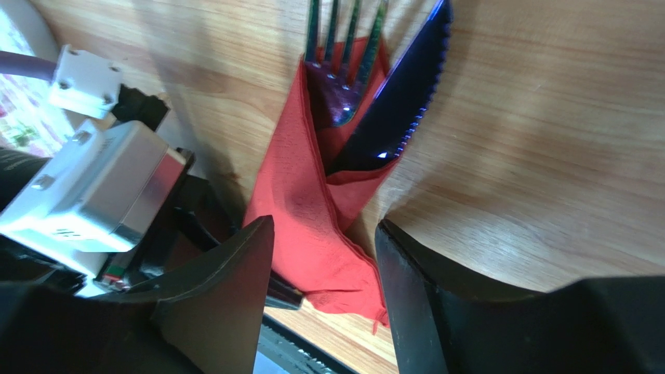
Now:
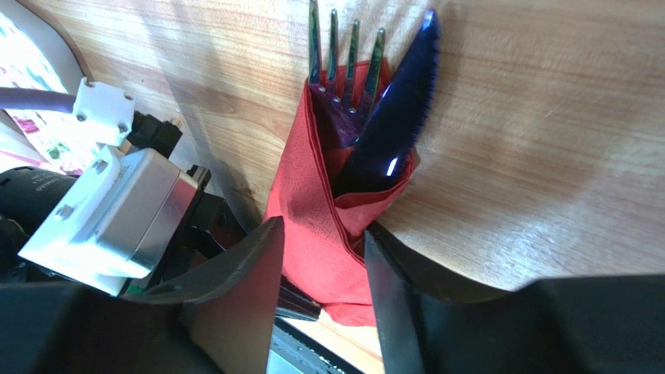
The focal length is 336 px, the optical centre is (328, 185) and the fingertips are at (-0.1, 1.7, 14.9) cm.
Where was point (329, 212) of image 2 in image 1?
[320, 190]
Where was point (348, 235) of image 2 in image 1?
[338, 214]
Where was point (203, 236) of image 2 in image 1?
[187, 217]
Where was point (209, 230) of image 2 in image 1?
[193, 212]
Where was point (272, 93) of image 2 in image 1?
[263, 70]
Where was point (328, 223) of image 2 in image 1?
[317, 203]
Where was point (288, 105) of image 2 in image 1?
[280, 82]
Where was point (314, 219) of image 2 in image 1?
[302, 199]
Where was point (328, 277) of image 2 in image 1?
[313, 262]
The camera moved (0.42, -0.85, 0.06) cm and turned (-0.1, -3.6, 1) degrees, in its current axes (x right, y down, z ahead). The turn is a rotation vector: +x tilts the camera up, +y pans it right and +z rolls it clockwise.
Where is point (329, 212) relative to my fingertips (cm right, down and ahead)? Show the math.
In image 1: (320, 190)
Lens distortion: small
Corrected for the turn = (320, 190) rotated by (0.1, 3.6, -1) degrees = (341, 189)
Shift in y = 189 - 212 = -23 px
Pixels from centre = 189 - 185 = 4 px
Depth = (focal length * move down - pixels from centre * move ahead) / shift = (336 * (-0.85) - 4 * 0.06) / (-23) = (-285.6 - 0.24) / (-23) = -285.84 / (-23) = 12.4 cm
Right of the camera = (x - centre x) * depth / focal length = (329 - 328) * 12.4 / 336 = 0.0 cm
Down from the camera = (y - centre y) * depth / focal length = (212 - 185) * 12.4 / 336 = 1.0 cm
Offset = (right, down, depth) - fingertips = (0.0, 1.0, 12.4) - (-0.1, 1.7, 14.9) = (0.1, -0.7, -2.5) cm
Between the fingers? no
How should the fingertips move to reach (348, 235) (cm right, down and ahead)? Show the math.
In image 1: (338, 214)
Lens distortion: small
Corrected for the turn = (338, 214) rotated by (0.1, 3.6, -1) degrees = (360, 213)
Shift in y = 213 - 235 = -22 px
Pixels from centre = 213 - 185 = 28 px
Depth = (focal length * move down - pixels from centre * move ahead) / shift = (336 * (-0.85) - 28 * 0.06) / (-22) = (-285.6 - 1.68) / (-22) = -287.28 / (-22) = 13.1 cm
Right of the camera = (x - centre x) * depth / focal length = (348 - 328) * 13.1 / 336 = 0.8 cm
Down from the camera = (y - centre y) * depth / focal length = (235 - 185) * 13.1 / 336 = 1.9 cm
Offset = (right, down, depth) - fingertips = (0.8, 1.9, 13.1) - (-0.1, 1.7, 14.9) = (0.9, 0.2, -1.8) cm
Between the fingers? maybe
